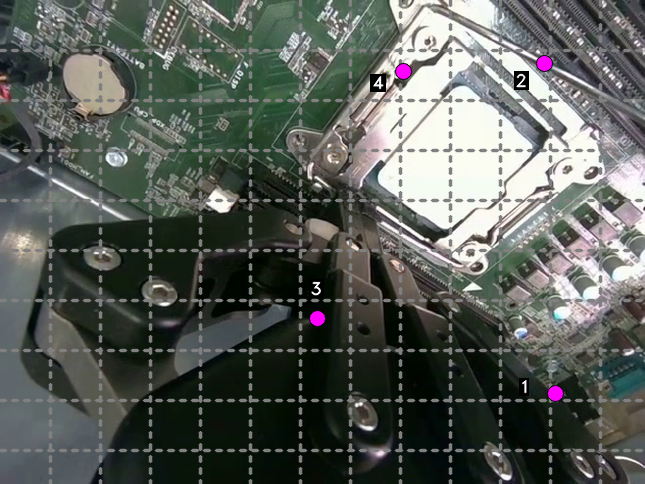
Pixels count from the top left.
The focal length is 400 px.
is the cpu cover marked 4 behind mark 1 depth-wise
no
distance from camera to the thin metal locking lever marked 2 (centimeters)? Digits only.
12.6
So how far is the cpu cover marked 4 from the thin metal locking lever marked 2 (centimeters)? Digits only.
4.6
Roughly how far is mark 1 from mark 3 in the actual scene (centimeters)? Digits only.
19.4
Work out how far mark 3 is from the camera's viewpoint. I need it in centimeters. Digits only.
9.1
